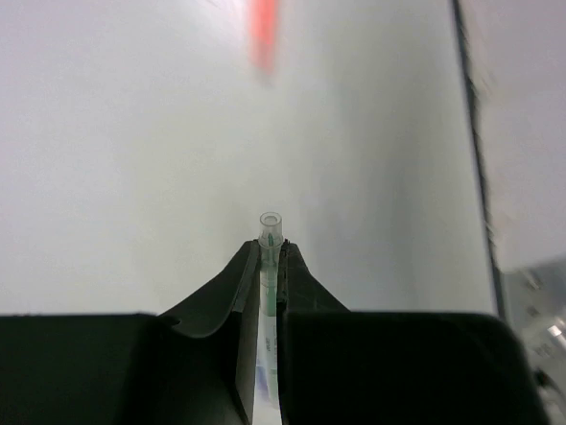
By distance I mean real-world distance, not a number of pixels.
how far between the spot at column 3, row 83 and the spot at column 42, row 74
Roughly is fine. 3 cm
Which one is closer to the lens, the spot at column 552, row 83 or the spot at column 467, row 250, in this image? The spot at column 552, row 83
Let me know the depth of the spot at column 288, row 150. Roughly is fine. 25 cm
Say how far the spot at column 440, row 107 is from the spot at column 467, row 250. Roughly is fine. 11 cm
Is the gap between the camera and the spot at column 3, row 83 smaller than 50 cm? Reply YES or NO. YES
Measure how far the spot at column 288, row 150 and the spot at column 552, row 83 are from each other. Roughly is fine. 16 cm
